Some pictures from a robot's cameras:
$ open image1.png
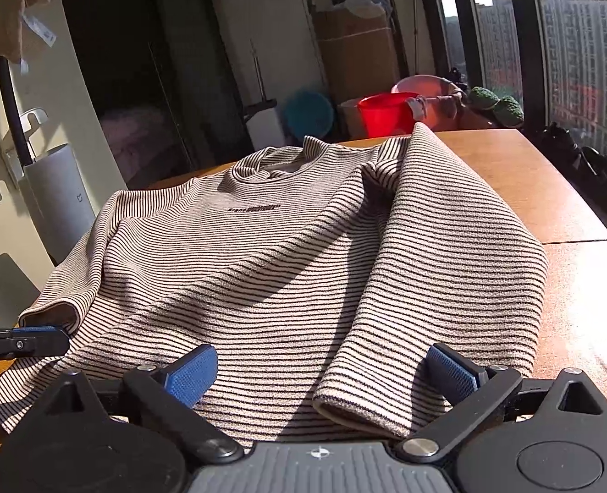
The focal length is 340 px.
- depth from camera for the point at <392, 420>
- About 11.7 cm
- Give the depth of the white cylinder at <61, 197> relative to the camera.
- About 51.9 cm
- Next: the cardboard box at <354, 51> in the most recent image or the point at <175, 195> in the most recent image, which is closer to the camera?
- The point at <175, 195> in the most recent image
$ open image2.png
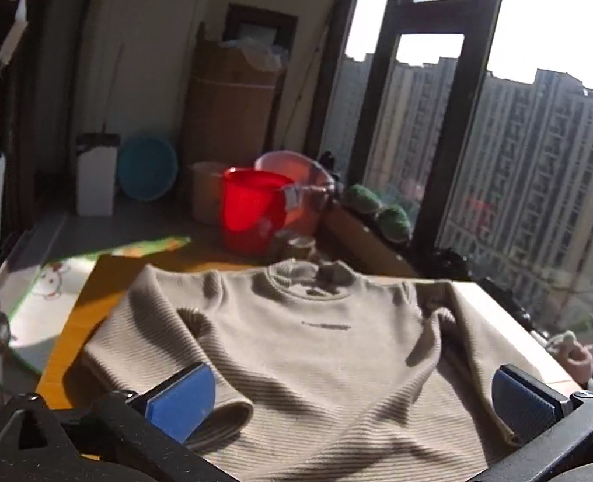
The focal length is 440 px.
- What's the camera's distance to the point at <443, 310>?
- About 49.9 cm
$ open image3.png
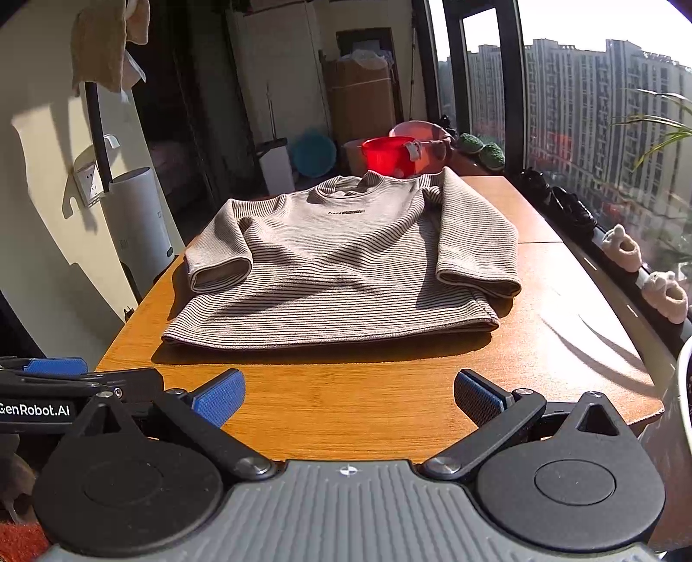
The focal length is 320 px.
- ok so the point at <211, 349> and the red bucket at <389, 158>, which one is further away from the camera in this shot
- The red bucket at <389, 158>
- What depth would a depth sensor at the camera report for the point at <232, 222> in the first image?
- About 31.8 cm
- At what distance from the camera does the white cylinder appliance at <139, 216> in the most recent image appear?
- About 57.6 cm
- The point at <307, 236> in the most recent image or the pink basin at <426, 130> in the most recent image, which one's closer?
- The point at <307, 236> in the most recent image
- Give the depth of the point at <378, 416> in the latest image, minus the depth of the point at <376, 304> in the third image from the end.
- 6.7 cm
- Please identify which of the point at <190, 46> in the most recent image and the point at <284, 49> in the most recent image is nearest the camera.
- The point at <190, 46> in the most recent image
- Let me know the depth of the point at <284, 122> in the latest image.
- About 232.8 cm
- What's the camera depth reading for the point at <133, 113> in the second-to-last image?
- About 236.3 cm
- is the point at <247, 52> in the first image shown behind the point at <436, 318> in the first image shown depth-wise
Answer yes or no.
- Yes
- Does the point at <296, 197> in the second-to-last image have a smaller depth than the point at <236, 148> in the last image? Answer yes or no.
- Yes
